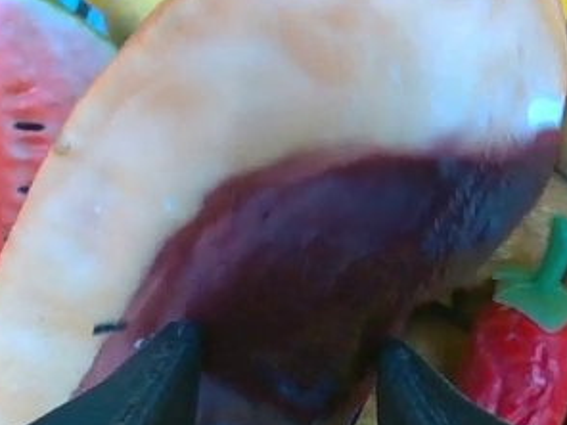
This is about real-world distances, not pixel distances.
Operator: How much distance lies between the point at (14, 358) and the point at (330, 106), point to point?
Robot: 7.4 centimetres or so.
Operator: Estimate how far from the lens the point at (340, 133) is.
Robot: Roughly 12.2 centimetres.
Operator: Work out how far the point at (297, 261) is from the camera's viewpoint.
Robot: Its depth is about 13.0 centimetres.
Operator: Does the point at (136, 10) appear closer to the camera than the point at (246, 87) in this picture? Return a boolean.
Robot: false
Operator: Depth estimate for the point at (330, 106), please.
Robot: The depth is 12.1 centimetres.
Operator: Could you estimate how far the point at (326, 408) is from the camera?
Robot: Somewhere near 14.0 centimetres.
